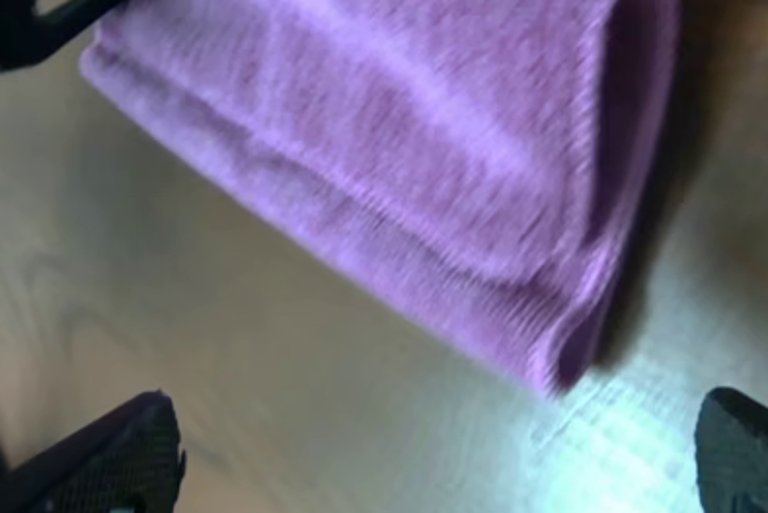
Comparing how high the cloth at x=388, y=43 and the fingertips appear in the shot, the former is higher.
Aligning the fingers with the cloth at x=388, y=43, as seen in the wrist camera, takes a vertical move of 4.1 cm up.
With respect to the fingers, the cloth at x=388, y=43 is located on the left.
